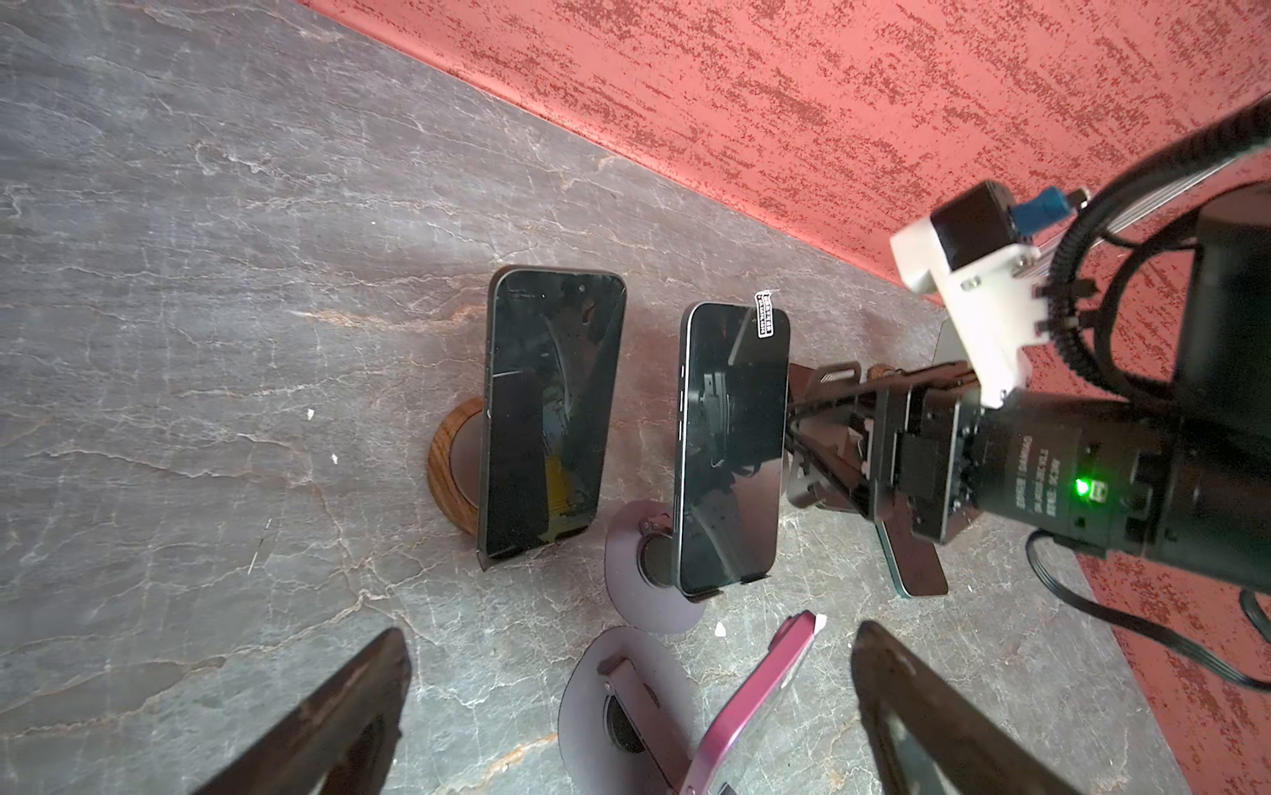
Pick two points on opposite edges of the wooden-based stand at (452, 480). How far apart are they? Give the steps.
Actual size ≈ 6.9 cm
Edge pixels: (450, 522), (456, 406)
Size in pixels = √((456 - 450)² + (522 - 406)²) = 116 px
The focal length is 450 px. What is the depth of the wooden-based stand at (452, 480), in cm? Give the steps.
Depth = focal length · actual size / size in pixels = 450 · 6.9 / 116 = 26.8 cm
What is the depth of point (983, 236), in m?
0.20
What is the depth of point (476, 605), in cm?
25.2
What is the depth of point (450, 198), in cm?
37.9
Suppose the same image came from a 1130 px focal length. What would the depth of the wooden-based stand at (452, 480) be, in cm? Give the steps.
Depth = focal length · actual size / size in pixels = 1130 · 6.9 / 116 = 67.2 cm
